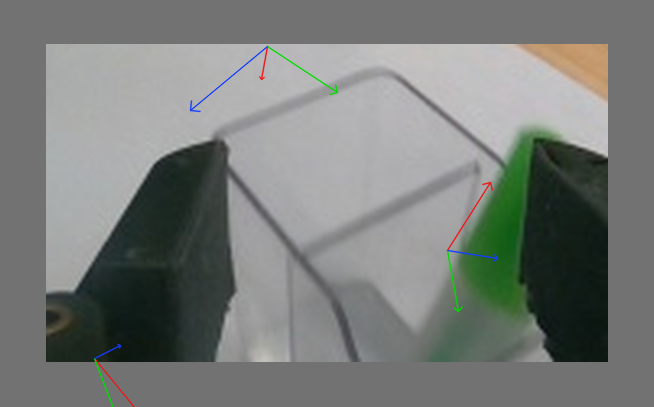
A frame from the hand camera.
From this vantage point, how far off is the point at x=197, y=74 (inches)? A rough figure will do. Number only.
14

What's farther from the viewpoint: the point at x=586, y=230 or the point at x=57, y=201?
point at x=57, y=201

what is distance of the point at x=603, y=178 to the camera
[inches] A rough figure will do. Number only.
4

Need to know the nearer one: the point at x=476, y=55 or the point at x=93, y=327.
point at x=93, y=327

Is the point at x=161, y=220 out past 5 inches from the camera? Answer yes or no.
No

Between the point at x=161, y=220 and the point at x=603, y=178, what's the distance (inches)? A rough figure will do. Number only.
2

